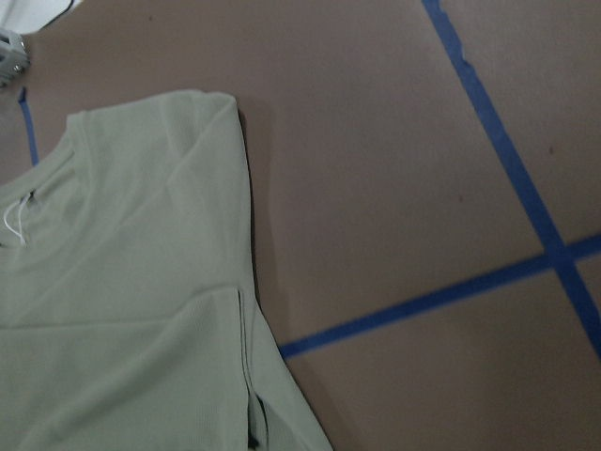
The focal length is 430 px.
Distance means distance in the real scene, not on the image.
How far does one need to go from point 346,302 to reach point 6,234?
1.263ft

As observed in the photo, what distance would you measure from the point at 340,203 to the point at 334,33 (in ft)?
0.412

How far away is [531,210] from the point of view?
9.75 inches

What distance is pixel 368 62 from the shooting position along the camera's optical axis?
303 mm

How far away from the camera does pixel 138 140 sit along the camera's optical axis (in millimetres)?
392

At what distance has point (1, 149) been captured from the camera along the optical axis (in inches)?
19.03

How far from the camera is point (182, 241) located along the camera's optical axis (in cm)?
35.6

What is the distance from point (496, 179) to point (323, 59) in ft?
0.491

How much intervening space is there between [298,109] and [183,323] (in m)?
0.187

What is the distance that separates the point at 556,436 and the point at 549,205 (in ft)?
0.411

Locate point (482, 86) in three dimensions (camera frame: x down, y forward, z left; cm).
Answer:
(-8.4, 26.7, -11.1)

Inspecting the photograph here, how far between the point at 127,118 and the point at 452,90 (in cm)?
28.5

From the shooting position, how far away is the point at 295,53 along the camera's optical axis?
32.9 cm

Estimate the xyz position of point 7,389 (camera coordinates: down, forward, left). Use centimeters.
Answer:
(16.6, 43.3, 29.5)

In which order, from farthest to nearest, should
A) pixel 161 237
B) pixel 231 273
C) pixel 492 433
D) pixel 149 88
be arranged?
pixel 149 88, pixel 161 237, pixel 231 273, pixel 492 433

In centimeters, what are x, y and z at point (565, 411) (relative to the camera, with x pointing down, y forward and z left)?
(10.0, 23.1, -14.1)

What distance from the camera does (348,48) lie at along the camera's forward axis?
0.310 m

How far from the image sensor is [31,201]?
1.463 ft

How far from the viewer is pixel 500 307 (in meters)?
0.250

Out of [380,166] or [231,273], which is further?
[231,273]

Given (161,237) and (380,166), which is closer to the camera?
(380,166)

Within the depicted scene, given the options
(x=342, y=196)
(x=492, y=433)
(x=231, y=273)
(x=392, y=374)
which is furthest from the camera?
(x=231, y=273)

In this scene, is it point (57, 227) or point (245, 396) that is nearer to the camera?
point (245, 396)
